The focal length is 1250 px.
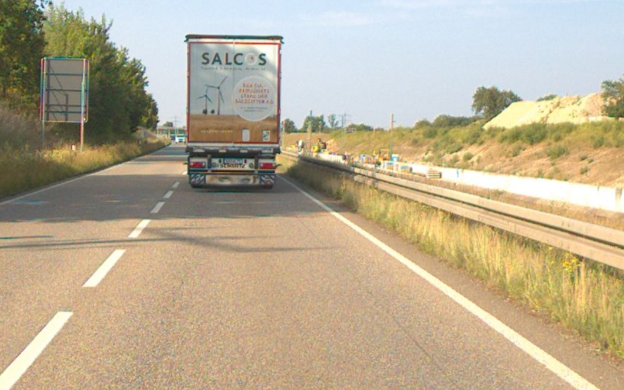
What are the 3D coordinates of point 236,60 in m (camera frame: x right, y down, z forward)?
(-1.98, -3.36, 32.71)

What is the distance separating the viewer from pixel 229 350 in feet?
29.9

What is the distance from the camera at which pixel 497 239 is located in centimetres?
1424

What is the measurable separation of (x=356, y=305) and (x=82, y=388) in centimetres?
420

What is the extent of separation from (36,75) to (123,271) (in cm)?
6126

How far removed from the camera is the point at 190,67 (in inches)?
1276

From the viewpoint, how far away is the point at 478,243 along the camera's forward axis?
1443cm

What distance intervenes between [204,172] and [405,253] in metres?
16.8

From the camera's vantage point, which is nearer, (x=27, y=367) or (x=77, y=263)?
(x=27, y=367)

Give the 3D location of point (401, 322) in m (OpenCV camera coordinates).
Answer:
(0.75, 1.02, 10.63)

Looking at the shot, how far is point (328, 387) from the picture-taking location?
785cm

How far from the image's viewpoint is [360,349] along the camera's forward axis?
364 inches

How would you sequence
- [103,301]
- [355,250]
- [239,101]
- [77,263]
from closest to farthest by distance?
[103,301]
[77,263]
[355,250]
[239,101]

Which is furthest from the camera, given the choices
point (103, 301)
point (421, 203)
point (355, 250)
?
point (421, 203)

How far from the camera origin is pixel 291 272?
14.3 m

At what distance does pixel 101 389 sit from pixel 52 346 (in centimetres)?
163

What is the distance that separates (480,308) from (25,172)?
25.9m

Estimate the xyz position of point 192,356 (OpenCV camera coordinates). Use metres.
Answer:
(-0.84, 1.08, 8.86)

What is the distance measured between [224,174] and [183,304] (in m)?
27.9

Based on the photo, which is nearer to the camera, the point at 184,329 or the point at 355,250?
the point at 184,329

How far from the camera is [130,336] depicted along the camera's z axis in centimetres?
967

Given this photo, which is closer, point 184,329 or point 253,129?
point 184,329

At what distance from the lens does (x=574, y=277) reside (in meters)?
11.2
